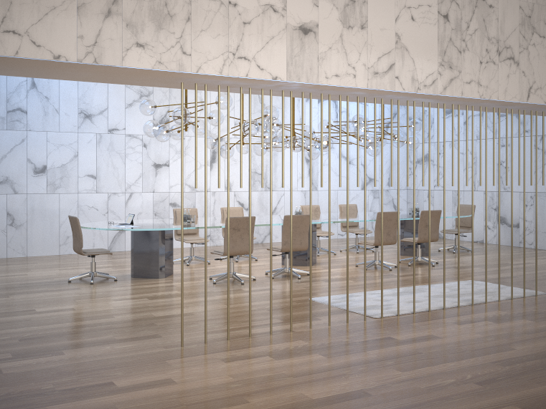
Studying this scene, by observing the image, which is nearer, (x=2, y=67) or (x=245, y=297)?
(x=2, y=67)

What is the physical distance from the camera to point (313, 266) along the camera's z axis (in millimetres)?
11364

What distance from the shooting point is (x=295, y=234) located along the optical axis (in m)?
9.97

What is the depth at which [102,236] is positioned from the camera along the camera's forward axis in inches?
523

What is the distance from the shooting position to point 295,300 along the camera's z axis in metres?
8.18

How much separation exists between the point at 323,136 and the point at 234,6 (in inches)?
220

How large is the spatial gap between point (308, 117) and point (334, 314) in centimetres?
920

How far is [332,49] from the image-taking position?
6358 millimetres

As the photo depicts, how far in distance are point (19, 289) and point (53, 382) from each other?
14.7 ft

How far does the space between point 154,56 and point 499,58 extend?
4.37m

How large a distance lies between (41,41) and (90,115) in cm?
839

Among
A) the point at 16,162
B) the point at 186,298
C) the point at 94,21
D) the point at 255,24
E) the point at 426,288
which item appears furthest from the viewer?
the point at 16,162

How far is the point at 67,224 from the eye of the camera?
12898 mm

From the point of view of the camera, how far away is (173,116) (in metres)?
9.66

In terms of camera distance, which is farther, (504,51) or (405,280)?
(405,280)

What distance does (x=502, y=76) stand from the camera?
7670mm

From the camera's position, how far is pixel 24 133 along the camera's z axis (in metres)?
12.4

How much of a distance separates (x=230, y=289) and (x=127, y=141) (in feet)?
18.8

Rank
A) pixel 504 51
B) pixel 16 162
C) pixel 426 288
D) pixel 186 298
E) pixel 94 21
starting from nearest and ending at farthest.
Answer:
pixel 94 21 → pixel 504 51 → pixel 186 298 → pixel 426 288 → pixel 16 162

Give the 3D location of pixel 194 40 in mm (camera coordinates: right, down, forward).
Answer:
(-701, -1458, 5579)

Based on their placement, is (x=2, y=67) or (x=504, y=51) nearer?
(x=2, y=67)

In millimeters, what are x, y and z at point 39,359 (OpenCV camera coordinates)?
(-2002, 1335, 5471)

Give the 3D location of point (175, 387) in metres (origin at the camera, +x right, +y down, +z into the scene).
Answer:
(-0.73, 1.36, 4.79)
